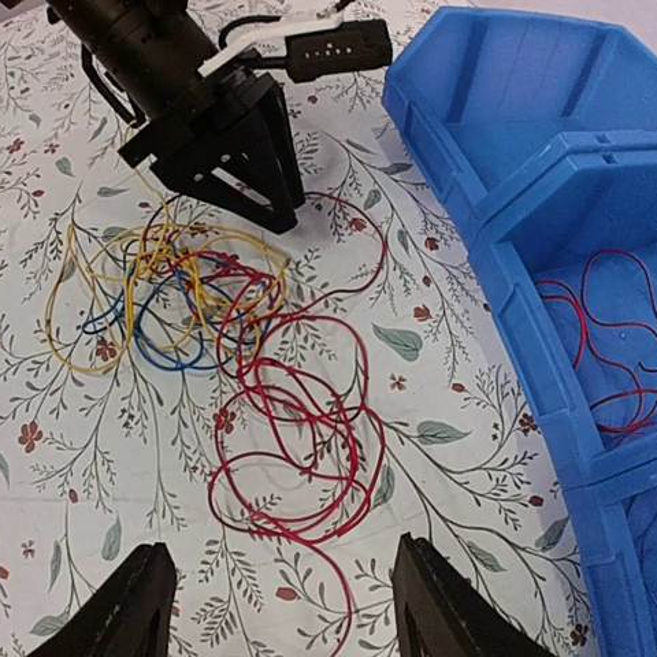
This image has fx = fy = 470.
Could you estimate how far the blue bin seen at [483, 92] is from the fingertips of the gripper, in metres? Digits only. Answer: 0.376
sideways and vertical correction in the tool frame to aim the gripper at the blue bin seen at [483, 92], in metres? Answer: right: 0.172 / up: 0.122
